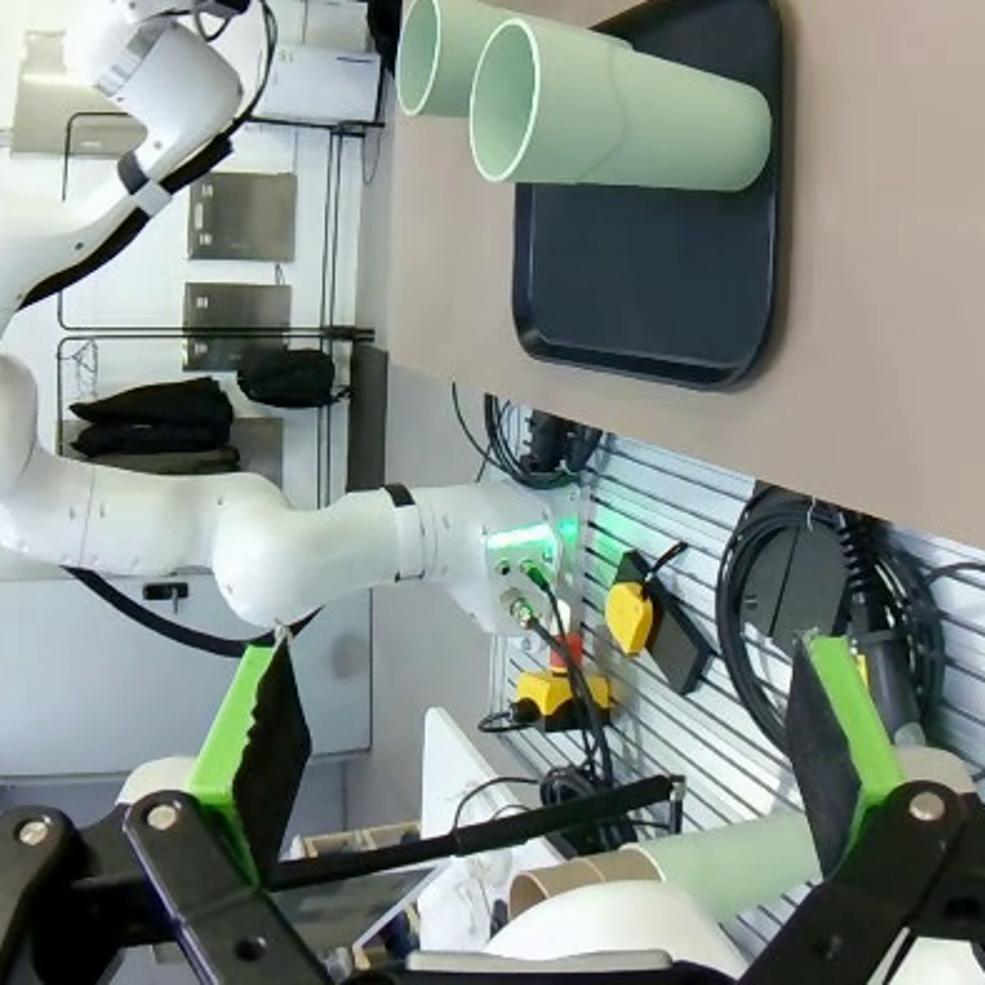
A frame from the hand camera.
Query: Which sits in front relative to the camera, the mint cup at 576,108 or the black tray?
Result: The mint cup is the nearer one.
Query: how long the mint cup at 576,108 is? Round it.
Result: It's about 17 centimeters long.
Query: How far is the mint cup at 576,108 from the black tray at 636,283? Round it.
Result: My estimate is 22 centimeters.
